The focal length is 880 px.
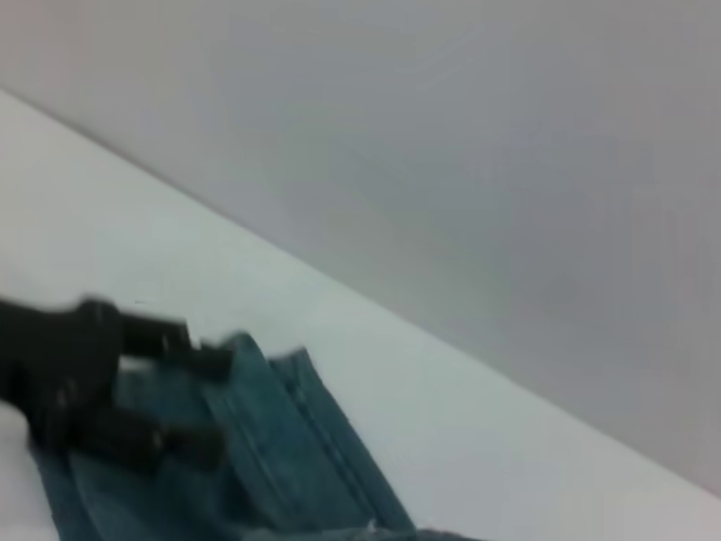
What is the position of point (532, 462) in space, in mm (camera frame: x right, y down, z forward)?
(103, 115, 535)

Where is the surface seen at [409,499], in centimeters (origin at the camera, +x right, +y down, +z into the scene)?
(2.8, 13.3, 51.5)

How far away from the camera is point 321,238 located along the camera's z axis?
64.2cm

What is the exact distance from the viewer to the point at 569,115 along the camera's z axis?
445 mm

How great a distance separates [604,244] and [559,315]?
0.221 feet

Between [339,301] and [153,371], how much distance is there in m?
0.142

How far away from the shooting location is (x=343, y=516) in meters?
0.497

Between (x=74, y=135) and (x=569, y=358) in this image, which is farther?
(x=74, y=135)

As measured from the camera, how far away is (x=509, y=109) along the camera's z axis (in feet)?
1.531

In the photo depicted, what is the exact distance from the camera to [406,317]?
0.626 meters

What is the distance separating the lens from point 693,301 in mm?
460

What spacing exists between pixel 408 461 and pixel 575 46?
0.258 m

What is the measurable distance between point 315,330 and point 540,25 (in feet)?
0.897

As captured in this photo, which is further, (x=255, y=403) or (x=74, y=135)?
(x=74, y=135)

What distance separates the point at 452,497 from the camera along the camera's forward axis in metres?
0.516

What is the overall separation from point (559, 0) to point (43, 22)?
18.95 inches

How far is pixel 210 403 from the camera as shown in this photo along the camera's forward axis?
0.558m

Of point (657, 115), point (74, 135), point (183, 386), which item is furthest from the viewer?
point (74, 135)

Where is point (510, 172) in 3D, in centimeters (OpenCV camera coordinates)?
(8.2, -5.4, 49.0)

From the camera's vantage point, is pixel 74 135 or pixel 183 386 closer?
pixel 183 386

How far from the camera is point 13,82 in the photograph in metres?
0.835

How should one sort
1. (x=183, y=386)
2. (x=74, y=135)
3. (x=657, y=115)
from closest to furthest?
1. (x=657, y=115)
2. (x=183, y=386)
3. (x=74, y=135)

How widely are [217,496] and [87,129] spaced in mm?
421
